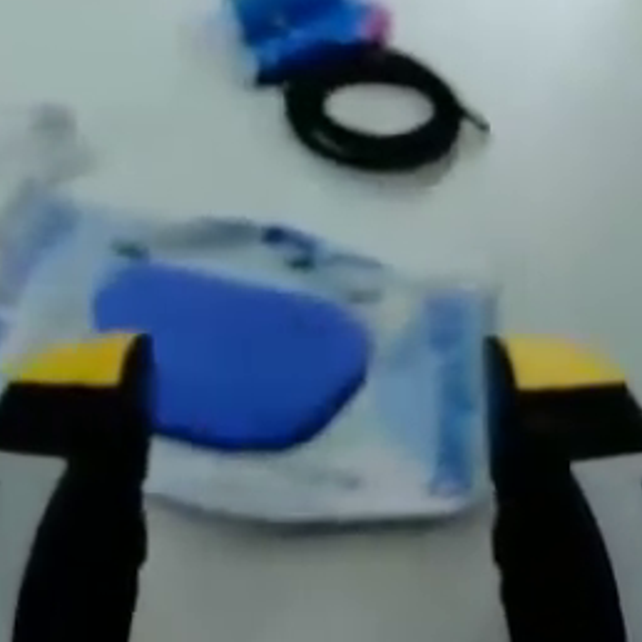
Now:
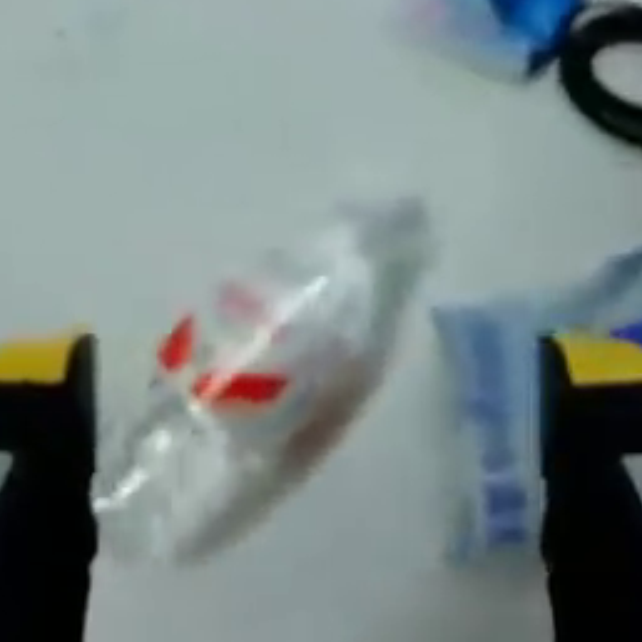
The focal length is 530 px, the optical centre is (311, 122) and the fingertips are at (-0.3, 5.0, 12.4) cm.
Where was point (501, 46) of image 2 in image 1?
[242, 58]
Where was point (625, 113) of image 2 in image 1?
[331, 131]
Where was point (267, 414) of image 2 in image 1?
out of view
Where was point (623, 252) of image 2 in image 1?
[222, 217]
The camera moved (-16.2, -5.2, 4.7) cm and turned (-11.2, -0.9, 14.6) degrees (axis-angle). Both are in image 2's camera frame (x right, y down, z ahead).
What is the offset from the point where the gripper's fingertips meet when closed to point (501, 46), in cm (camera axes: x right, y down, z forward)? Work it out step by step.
Same point in image 1: (242, 58)
Lens distortion: small
Corrected for the turn = (242, 58) rotated by (11.2, 0.9, -14.6) degrees = (220, -30)
Disparity in x = 220 - 501 = -281 px
Pixels from centre = 220 - 311 = -91 px
Depth = (focal length × move right - pixels from centre × move ahead) / disparity = (530 × (-16.2) - (-91) × 4.7) / (-281) = (-8586 - (-427.7)) / (-281) = -8158.3 / (-281) = 29.0 cm
Right of the camera ≈ 10.9 cm
Down from the camera ≈ -4.4 cm
Offset = (right, down, depth) - fingertips = (10.9, -4.4, 29.0) - (-0.3, 5.0, 12.4) = (11.2, -9.4, 16.6) cm
Would closing now pinch that exact spot? no
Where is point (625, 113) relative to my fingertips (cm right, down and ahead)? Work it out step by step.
Same point in image 1: (331, 131)
Lens distortion: too large to triangulate
Estimated depth ≈ 24.6 cm
Right of the camera ≈ 16.7 cm
Down from the camera ≈ -0.5 cm
Offset = (right, down, depth) - fingertips = (16.7, -0.5, 24.6) - (-0.3, 5.0, 12.4) = (17.0, -5.5, 12.2) cm
Would closing now pinch that exact spot? no
